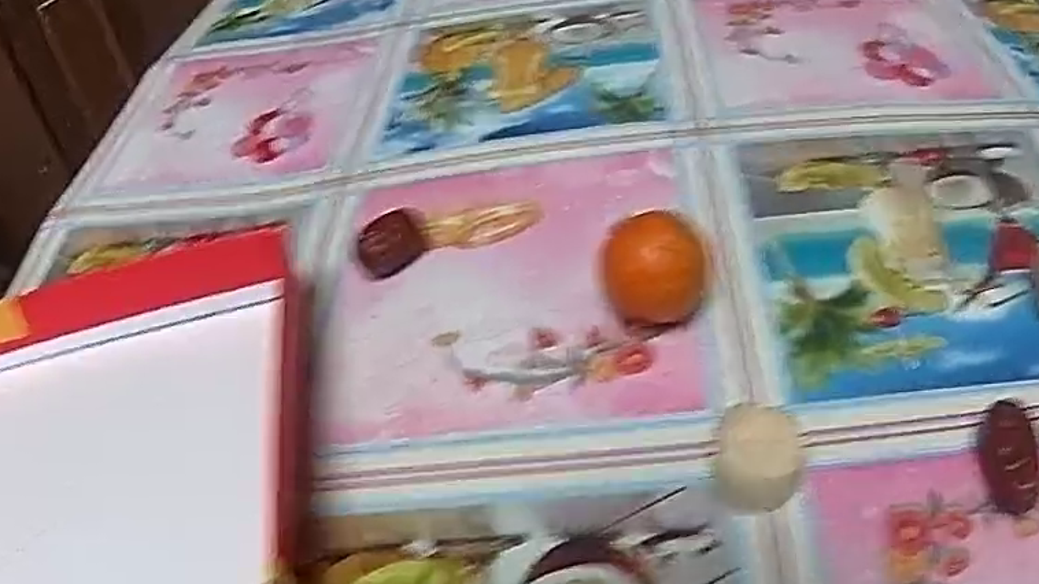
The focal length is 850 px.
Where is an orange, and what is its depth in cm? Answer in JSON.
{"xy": [653, 265], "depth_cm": 23.9}
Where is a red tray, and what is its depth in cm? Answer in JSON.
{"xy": [281, 348], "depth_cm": 22.4}
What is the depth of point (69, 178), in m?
1.262
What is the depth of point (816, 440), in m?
0.226
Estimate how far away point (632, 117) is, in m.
0.335
